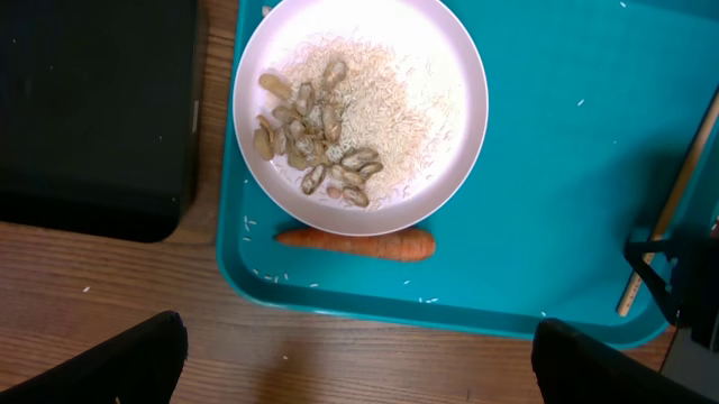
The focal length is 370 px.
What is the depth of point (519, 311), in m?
0.34
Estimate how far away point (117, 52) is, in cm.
26.4
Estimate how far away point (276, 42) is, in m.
0.26
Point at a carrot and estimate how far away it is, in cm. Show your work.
Position in the image: (408, 246)
Edge pixels: (283, 243), (435, 245)
Size in the image = √((435 − 283)² + (245 − 243)²) = 152 px
Real size ≈ 12.2 cm
Depth = focal length × real size / size in the image = 370 × 12.2 / 152 = 29.7 cm
